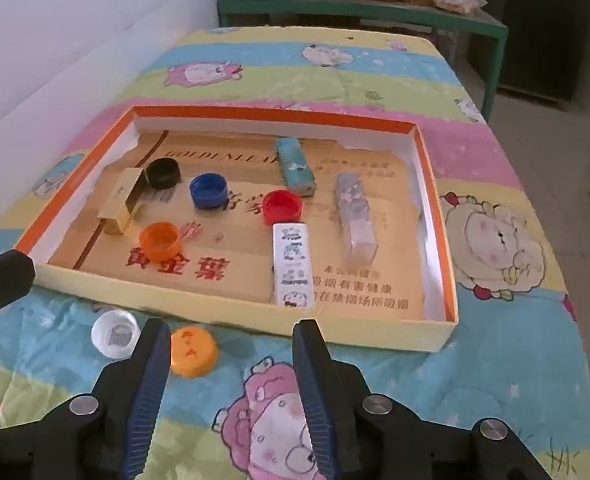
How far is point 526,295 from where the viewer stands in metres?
0.259

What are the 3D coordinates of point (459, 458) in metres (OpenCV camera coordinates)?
(0.037, 0.046, 0.070)

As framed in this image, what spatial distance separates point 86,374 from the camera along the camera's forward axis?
8.03 inches

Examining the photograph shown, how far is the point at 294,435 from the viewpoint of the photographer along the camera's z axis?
0.190m

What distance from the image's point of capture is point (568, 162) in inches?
54.40

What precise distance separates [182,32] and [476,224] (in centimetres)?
68.5

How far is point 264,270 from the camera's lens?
0.878ft

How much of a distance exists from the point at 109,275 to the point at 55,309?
0.048 metres

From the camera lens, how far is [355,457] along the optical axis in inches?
2.74

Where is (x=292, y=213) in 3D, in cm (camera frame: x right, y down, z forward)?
(-0.2, -2.0, 30.0)

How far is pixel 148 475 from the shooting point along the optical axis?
0.167 metres

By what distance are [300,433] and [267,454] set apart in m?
0.021

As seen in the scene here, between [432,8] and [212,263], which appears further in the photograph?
[432,8]

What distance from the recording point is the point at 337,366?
98 millimetres

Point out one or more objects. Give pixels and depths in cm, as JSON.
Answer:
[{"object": "orange round plastic lid", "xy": [193, 350], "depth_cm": 21.1}, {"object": "table", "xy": [369, 78], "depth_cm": 52.1}]

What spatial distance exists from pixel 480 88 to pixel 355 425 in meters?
2.154

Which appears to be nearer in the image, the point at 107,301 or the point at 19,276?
the point at 19,276

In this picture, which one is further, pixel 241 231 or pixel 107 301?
pixel 241 231
